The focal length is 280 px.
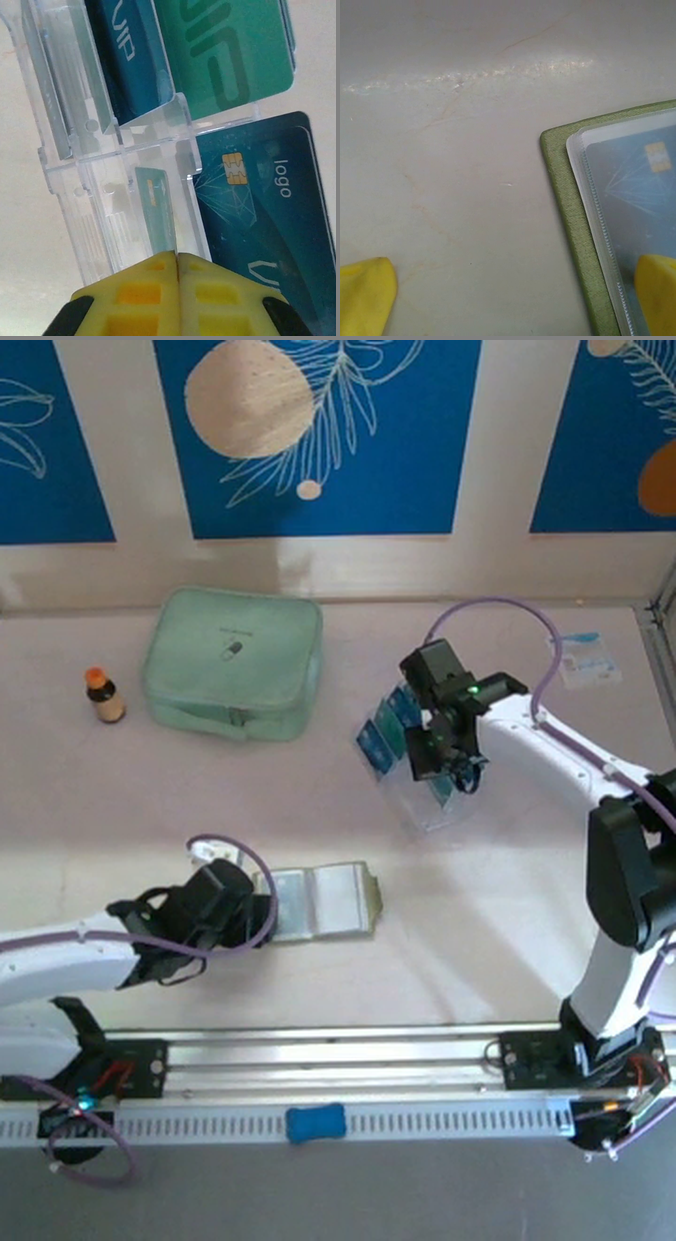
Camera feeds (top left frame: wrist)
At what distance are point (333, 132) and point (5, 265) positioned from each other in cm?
23.7

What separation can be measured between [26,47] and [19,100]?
3.2cm

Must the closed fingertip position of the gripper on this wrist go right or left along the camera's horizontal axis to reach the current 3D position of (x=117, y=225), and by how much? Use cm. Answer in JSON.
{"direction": "left", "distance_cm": 3.4}

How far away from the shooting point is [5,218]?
180 mm

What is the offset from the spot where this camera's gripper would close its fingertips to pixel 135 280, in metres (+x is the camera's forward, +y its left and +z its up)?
(-0.021, 0.012, 0.004)

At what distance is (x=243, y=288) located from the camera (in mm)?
68

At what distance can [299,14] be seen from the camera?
6.92 inches

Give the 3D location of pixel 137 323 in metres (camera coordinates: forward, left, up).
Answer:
(0.061, 0.007, -0.034)

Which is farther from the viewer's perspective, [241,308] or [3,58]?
[3,58]

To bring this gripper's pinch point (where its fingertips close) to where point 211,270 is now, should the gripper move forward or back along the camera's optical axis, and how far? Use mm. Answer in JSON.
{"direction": "back", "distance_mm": 17}

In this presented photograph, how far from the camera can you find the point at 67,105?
0.170 meters

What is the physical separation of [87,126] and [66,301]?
11.8 centimetres

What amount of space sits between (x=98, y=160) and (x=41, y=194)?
4.6 cm

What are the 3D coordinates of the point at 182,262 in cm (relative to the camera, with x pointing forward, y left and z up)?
(8.2, -0.5, -2.8)

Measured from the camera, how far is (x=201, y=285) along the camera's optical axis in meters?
0.071

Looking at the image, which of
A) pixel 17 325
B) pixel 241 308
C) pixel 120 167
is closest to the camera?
pixel 241 308

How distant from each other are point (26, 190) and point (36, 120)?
4.6cm

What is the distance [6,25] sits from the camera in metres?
0.169

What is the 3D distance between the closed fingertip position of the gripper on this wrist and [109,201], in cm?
8.8

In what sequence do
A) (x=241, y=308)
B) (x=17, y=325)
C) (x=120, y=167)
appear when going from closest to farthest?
(x=241, y=308) < (x=120, y=167) < (x=17, y=325)

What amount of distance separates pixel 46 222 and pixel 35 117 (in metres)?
0.068

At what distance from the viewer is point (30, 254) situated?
0.183m

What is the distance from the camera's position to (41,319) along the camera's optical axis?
187mm

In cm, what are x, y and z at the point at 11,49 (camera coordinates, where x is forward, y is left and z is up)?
(17.1, 9.7, 7.4)

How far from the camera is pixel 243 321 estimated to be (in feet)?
0.193

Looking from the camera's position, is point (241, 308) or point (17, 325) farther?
point (17, 325)

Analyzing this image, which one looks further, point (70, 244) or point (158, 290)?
point (70, 244)
